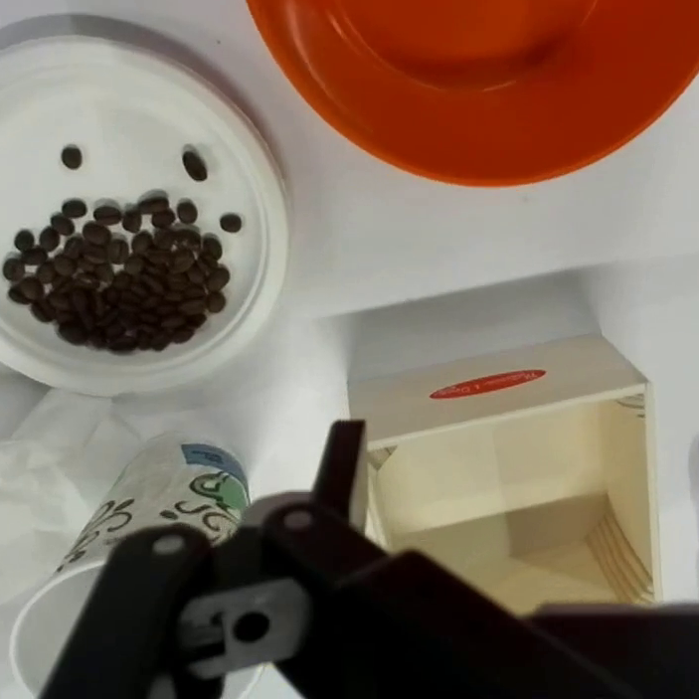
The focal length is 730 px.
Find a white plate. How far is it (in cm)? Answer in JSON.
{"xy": [90, 93], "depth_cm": 28.1}
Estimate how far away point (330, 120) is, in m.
0.244
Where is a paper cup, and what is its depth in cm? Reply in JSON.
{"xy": [179, 486], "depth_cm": 30.1}
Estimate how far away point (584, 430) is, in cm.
38.9
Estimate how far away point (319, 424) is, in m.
0.364
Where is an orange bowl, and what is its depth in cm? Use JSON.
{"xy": [488, 81], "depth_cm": 29.1}
